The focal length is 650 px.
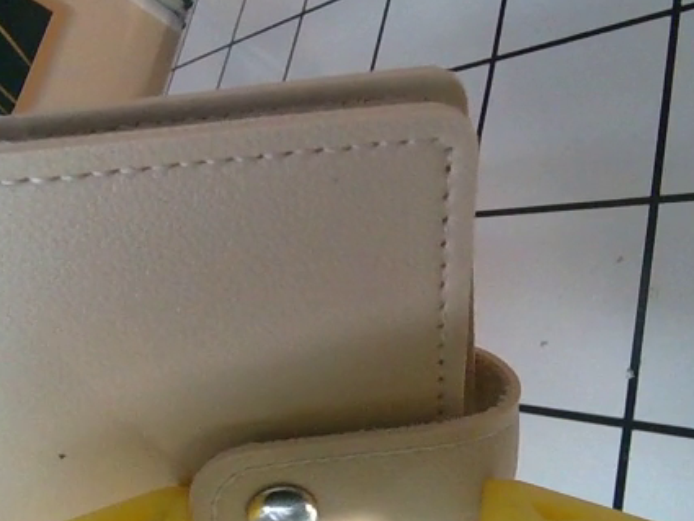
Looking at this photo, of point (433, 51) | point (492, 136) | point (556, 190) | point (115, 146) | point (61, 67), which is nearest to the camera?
point (115, 146)

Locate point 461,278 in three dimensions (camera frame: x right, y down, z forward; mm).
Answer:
(13, 2, 74)

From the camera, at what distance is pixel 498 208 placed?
345mm

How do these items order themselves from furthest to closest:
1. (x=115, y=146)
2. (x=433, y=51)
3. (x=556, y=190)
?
(x=433, y=51) > (x=556, y=190) > (x=115, y=146)

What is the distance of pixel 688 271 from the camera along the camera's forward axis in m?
0.270

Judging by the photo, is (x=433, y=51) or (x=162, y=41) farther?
(x=162, y=41)

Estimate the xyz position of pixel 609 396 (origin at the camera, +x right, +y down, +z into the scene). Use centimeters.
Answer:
(11.0, 5.7, 27.2)

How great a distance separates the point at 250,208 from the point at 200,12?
2.283 ft

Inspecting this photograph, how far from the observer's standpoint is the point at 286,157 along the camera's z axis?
6.7 centimetres

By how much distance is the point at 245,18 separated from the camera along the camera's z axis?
2.022 ft

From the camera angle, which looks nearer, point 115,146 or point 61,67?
point 115,146

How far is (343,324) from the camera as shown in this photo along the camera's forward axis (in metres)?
0.075

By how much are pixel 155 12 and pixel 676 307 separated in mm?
704

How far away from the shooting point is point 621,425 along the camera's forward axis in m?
0.265

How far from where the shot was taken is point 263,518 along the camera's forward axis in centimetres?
8.0

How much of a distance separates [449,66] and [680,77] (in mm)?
143

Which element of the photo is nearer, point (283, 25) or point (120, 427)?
point (120, 427)

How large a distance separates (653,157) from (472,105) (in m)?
0.117

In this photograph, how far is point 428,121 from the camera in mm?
67

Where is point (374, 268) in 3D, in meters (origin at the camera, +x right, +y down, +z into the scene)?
(0.003, 0.001, 0.073)

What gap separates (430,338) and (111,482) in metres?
0.046

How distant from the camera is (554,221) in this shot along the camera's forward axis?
320mm
